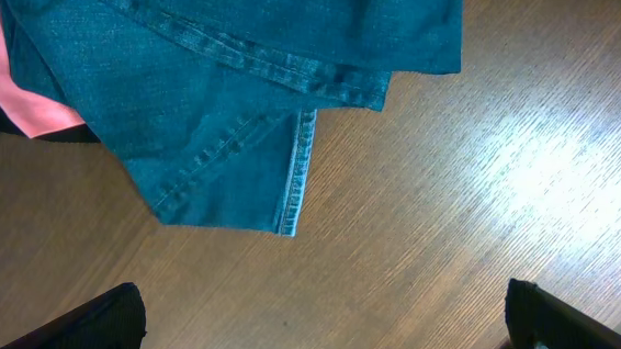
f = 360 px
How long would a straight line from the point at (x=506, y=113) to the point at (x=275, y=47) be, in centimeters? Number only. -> 19.1
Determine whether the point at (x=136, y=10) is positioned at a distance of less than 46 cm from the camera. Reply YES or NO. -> YES
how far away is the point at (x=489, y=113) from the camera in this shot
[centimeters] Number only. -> 28.3
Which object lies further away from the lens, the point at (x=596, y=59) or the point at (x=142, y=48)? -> point at (x=596, y=59)
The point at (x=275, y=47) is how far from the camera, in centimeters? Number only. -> 22.6
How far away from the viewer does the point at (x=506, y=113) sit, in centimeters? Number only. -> 28.3
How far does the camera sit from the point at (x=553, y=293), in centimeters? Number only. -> 31.0
